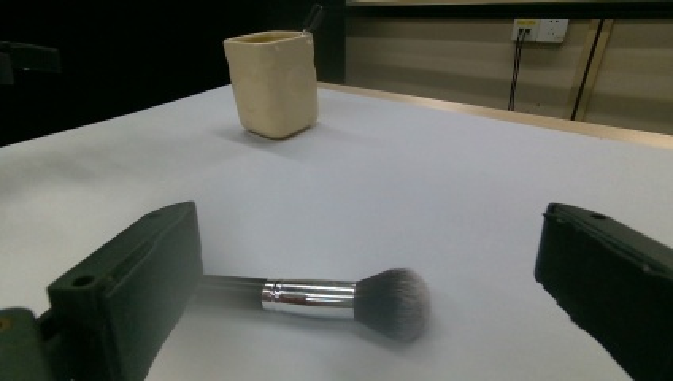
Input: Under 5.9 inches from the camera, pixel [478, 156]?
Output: No.
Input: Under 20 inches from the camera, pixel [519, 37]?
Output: No.
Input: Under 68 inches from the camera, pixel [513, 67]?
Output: Yes.
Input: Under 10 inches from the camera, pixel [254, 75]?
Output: No.
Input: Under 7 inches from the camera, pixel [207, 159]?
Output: No.
